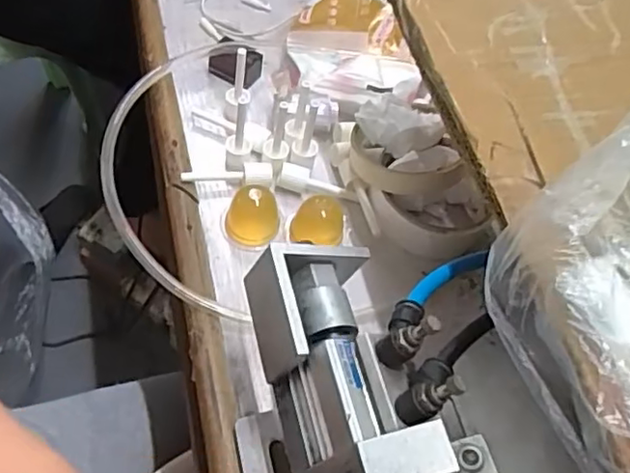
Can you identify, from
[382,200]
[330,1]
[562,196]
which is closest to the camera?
[562,196]

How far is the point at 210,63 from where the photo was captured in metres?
0.493

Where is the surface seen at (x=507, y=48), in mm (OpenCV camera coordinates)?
(104, -103, 345)

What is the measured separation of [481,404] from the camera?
1.062ft

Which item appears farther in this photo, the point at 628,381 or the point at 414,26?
the point at 414,26

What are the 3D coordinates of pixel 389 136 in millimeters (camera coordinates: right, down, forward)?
(51, -70, 437)

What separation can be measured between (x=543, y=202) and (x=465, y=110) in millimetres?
80

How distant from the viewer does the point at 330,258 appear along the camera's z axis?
0.330 meters

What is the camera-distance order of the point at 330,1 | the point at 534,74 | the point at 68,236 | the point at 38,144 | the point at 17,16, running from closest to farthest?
1. the point at 534,74
2. the point at 330,1
3. the point at 17,16
4. the point at 68,236
5. the point at 38,144

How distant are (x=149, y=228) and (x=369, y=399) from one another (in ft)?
2.859

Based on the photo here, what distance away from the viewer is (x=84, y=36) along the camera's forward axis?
892 millimetres

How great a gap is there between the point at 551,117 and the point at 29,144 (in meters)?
1.330

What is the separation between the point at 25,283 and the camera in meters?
0.874

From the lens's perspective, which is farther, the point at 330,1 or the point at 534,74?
the point at 330,1

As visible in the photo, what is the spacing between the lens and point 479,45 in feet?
1.120

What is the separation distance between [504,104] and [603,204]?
8.3cm

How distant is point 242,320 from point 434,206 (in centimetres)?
17.2

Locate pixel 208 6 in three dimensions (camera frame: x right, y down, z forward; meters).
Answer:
(-0.097, -0.210, 0.548)

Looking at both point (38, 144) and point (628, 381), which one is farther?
point (38, 144)

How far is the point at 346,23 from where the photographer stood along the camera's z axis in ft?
1.628

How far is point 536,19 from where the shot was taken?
1.200ft

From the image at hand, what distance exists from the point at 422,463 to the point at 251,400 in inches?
5.53

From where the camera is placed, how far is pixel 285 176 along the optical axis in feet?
1.457
